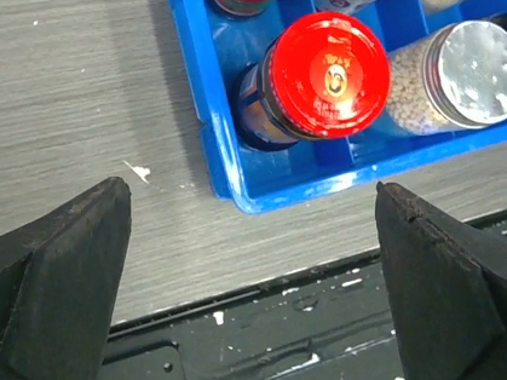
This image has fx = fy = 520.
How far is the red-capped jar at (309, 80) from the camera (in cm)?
26.6
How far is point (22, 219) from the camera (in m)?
0.351
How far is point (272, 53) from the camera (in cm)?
26.5
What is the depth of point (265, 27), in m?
0.408
